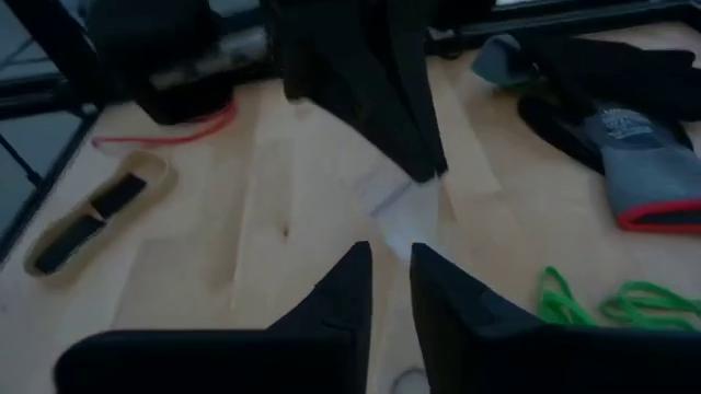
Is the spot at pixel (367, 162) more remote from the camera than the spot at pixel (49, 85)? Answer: no
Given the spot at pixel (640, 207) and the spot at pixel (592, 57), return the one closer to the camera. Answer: the spot at pixel (640, 207)
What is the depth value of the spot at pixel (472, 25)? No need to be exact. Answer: 44 cm
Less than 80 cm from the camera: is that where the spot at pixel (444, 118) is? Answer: yes
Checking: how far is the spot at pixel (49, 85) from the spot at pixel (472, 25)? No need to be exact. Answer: 55 cm
